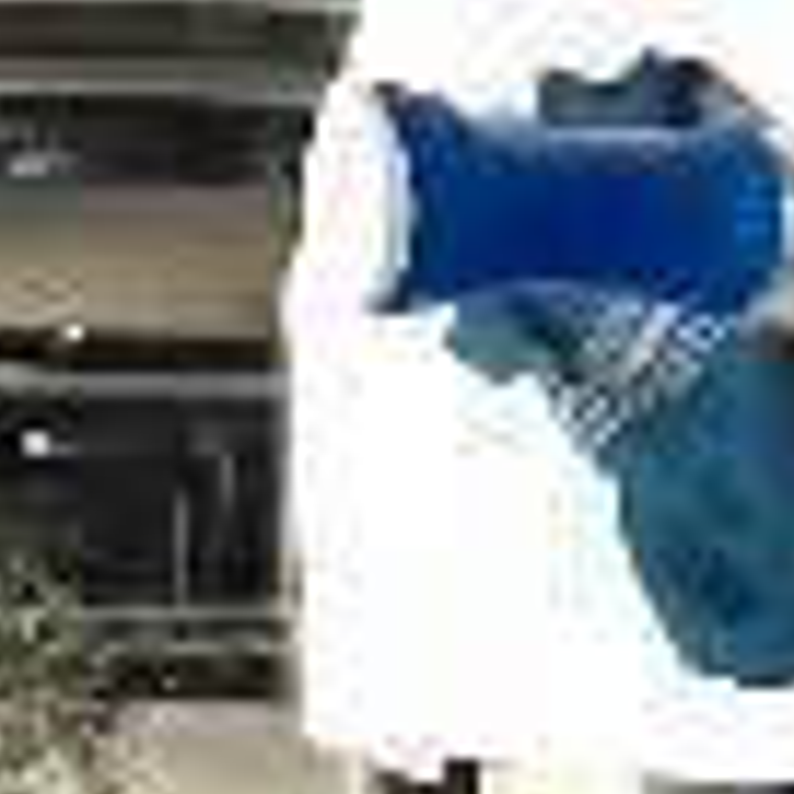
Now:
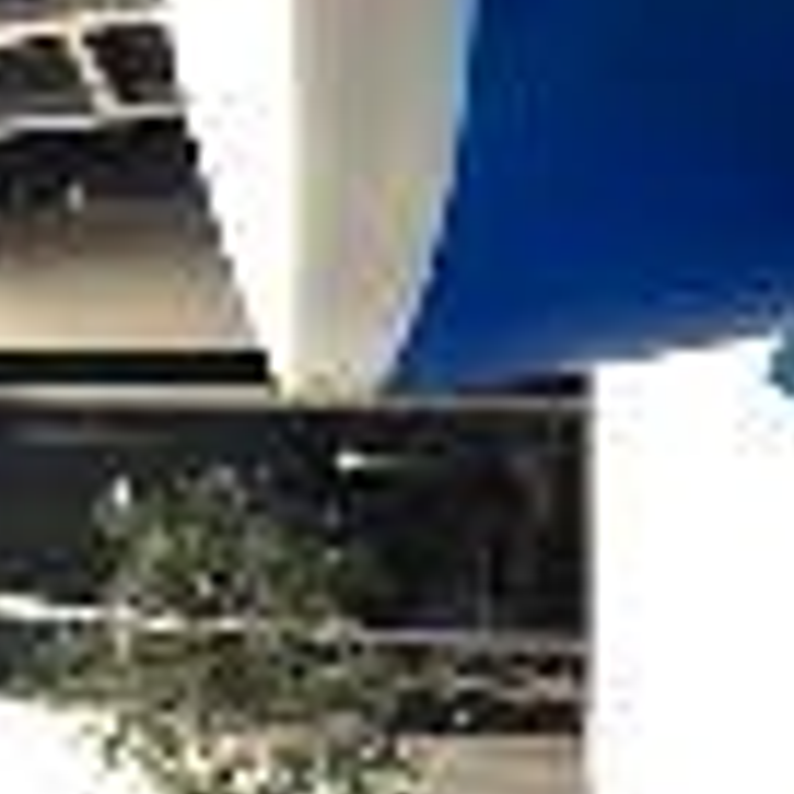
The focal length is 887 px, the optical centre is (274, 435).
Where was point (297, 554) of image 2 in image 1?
[13, 532]
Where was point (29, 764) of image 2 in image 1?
out of view
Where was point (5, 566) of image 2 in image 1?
out of view
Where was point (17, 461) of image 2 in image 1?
out of view
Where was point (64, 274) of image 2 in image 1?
out of view
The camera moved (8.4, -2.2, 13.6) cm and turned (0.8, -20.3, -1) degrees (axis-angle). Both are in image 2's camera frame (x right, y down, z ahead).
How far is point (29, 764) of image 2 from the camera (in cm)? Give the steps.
In image 1: out of view, so can't triangulate
Estimated depth: about 282.5 cm
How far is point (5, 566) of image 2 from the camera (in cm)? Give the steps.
In image 1: out of view, so can't triangulate
Estimated depth: about 337.1 cm
